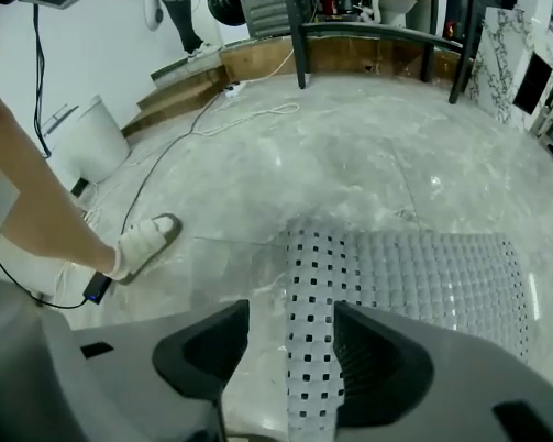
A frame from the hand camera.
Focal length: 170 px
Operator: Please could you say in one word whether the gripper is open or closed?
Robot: Open
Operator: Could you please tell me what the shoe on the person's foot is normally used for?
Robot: Protecting the foot while walking
Operator: Out of the bath mat seen at (422,275) and the marble floor seen at (379,154), which one is the farther away? Return JSON.
Robot: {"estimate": "marble floor"}
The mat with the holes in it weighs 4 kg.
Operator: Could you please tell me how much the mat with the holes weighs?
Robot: The mat with the holes weighs 4 kg.
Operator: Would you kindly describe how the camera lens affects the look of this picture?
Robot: The wide-angle lens makes the scene look curved and distorted.
